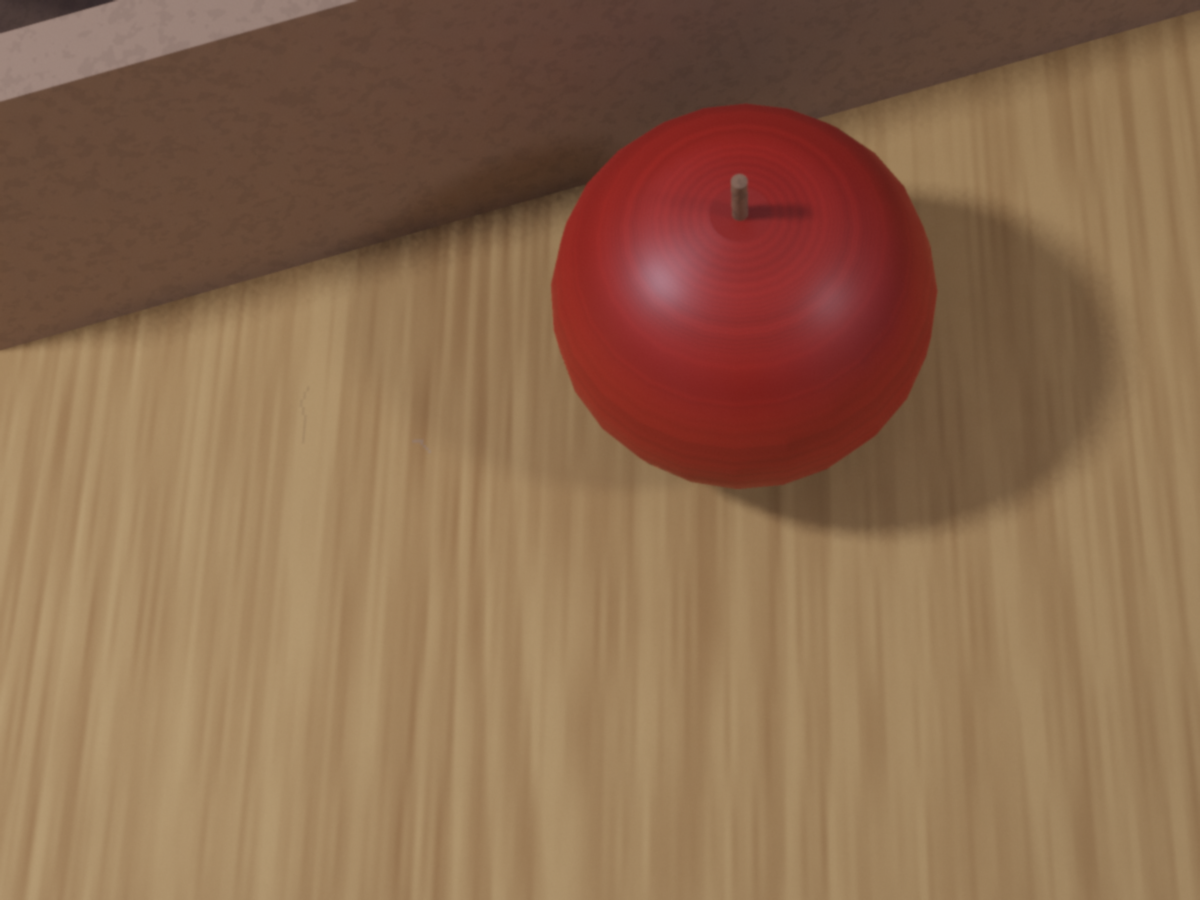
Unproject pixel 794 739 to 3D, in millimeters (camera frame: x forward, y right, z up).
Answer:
(281, 34, -51)

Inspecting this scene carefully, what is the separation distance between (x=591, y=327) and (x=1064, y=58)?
0.13 m

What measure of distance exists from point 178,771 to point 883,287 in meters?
0.15

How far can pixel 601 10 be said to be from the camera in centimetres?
27.2

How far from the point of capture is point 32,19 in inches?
13.64

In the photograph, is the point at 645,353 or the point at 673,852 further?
the point at 673,852

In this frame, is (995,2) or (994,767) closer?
(994,767)

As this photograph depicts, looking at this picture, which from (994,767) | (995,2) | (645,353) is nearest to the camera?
(645,353)

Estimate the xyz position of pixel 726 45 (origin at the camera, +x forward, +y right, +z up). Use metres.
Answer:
(0.291, 0.023, 0.074)

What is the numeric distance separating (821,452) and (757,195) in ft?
0.14

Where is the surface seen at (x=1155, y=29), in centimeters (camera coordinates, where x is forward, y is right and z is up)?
(32.3, 11.3, 8.5)

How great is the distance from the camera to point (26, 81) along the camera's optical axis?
0.832ft

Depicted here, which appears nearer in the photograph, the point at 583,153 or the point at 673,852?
the point at 673,852

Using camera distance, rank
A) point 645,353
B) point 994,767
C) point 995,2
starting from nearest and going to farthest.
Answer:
1. point 645,353
2. point 994,767
3. point 995,2

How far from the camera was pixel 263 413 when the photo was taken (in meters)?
0.31

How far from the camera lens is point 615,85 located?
0.964 ft

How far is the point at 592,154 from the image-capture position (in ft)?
1.03

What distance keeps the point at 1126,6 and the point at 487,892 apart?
0.21m

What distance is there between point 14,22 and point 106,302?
0.250 ft

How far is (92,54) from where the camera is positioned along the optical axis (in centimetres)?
25.4

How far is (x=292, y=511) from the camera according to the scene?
1.000 ft

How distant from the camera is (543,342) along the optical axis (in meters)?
0.31

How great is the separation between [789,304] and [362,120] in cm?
8.8
